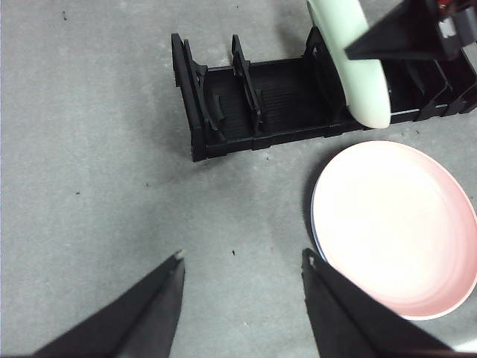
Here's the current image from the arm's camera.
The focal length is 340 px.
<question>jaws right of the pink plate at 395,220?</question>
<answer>no</answer>
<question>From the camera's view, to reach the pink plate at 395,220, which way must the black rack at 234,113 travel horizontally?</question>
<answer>right</answer>
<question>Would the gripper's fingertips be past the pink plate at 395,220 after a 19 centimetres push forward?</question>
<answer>no</answer>
